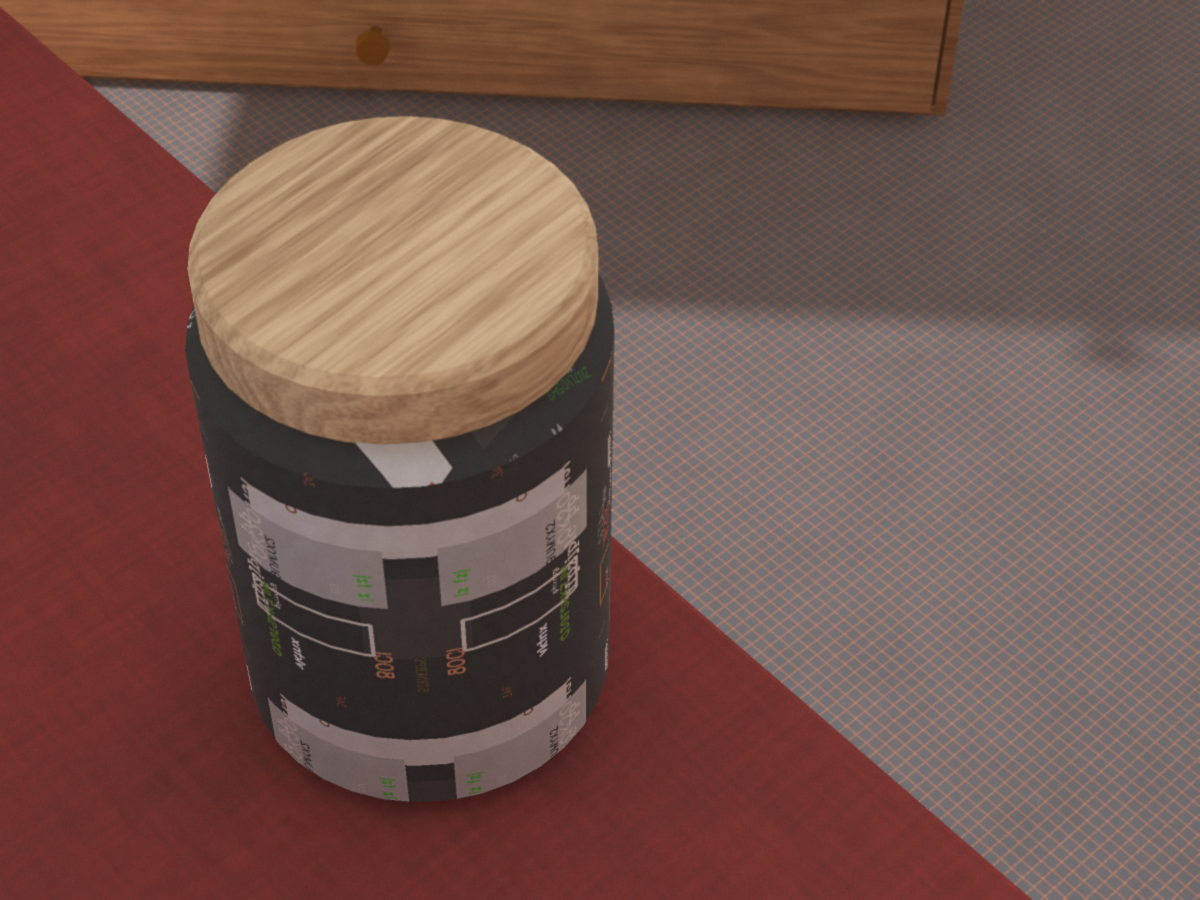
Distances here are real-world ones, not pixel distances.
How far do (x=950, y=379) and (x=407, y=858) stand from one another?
1.137 metres

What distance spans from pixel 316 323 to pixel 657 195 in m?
1.309

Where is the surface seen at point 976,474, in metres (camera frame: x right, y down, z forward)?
(0.256, 0.017, 1.428)

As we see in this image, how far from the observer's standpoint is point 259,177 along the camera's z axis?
349 millimetres

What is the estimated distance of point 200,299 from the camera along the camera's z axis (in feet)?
1.087

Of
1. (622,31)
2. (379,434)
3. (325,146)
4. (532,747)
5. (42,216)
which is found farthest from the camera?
(622,31)

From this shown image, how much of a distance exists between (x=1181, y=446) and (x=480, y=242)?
1186mm

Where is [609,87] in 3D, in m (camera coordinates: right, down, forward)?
(0.008, -0.289, 1.672)

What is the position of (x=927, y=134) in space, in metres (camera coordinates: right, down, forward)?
(0.261, -0.251, 1.671)

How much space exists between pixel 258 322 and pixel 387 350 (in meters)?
0.021

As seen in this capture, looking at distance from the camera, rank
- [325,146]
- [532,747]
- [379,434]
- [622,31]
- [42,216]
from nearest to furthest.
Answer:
[379,434], [325,146], [532,747], [42,216], [622,31]

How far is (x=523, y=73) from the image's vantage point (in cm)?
166.7

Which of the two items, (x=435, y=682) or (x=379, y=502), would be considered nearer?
(x=379, y=502)

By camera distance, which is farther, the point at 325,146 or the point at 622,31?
the point at 622,31

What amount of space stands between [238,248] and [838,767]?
15.8 centimetres

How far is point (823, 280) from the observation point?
155.7cm

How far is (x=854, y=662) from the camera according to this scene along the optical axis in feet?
4.335

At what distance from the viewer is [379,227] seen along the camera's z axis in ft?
1.119

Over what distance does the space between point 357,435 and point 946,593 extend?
3.512 ft

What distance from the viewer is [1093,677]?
1315mm

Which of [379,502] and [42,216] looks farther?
[42,216]

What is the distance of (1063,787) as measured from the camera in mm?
1260

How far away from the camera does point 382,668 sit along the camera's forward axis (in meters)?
0.366
